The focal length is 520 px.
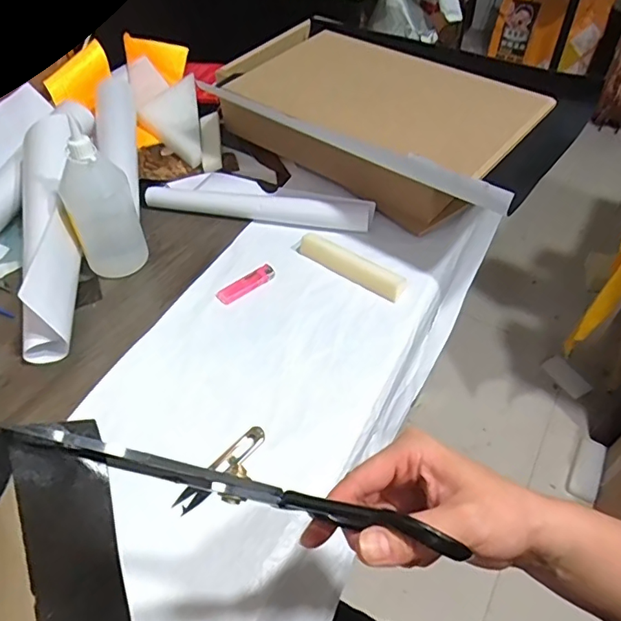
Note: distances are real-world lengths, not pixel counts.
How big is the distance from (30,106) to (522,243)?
1447 mm

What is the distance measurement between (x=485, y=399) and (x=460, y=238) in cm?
80.4

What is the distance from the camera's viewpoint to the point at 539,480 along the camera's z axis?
1253 millimetres

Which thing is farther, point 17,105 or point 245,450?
point 17,105

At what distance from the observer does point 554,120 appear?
0.68 m

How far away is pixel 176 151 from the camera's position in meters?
0.84

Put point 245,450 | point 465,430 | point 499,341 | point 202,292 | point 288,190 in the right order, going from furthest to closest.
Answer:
point 499,341, point 465,430, point 288,190, point 202,292, point 245,450

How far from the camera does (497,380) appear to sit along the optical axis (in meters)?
1.42

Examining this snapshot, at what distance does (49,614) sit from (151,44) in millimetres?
952

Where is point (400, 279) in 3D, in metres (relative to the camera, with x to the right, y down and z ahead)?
(0.112, -0.038, 0.644)

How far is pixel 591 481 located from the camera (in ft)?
4.03

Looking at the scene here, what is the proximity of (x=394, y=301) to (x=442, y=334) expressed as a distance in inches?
4.13

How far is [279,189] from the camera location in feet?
2.55

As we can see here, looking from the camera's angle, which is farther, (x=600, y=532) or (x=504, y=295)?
(x=504, y=295)

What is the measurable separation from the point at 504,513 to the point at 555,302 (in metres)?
1.56

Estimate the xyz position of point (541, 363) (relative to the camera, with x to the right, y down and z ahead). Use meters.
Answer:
(0.644, 0.149, 1.453)

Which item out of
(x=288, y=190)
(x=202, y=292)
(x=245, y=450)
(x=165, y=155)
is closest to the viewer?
(x=245, y=450)

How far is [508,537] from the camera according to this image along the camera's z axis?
27.5 cm

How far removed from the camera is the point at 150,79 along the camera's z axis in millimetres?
928

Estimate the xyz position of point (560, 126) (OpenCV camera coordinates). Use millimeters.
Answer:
(324, -238, 673)

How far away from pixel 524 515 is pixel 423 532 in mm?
74

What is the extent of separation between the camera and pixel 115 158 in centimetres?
77.3

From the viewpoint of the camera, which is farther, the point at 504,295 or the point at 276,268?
the point at 504,295
